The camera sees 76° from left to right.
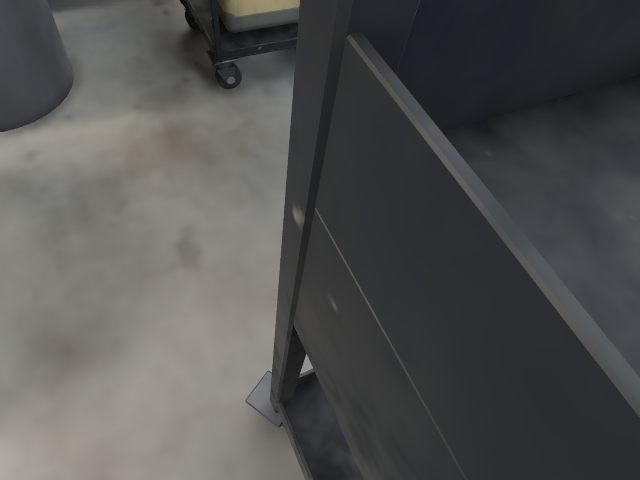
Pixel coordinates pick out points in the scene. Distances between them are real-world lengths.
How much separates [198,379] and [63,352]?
0.292 m

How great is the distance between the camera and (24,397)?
82.6 centimetres

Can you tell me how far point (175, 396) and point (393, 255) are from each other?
2.788 ft

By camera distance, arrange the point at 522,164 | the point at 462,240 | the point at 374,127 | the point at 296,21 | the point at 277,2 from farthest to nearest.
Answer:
the point at 296,21 → the point at 277,2 → the point at 522,164 → the point at 374,127 → the point at 462,240

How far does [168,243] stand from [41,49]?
0.632 metres

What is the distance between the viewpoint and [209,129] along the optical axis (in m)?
1.252

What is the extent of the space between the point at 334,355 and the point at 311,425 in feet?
1.689

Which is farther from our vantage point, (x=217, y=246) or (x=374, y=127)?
(x=217, y=246)

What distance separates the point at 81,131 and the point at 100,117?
72 mm

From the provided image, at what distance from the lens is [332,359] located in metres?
0.264

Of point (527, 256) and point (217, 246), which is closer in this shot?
point (527, 256)

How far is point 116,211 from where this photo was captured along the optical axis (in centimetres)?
106.9

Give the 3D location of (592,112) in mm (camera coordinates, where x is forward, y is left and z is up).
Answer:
(265, -175, 82)

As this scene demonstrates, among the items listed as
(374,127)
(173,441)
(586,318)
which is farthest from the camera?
(173,441)

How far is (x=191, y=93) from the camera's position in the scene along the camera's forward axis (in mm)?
1322

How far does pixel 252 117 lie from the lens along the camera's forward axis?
51.16 inches

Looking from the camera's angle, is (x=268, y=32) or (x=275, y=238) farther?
(x=268, y=32)

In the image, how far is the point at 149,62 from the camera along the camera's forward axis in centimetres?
137.4

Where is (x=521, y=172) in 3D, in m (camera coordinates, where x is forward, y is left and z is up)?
(0.230, -0.112, 0.038)

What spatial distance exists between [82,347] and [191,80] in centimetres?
89.1

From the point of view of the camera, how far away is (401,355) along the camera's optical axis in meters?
0.164

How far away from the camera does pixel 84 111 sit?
1.230 metres

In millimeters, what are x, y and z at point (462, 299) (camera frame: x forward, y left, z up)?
(114, -39, -16)
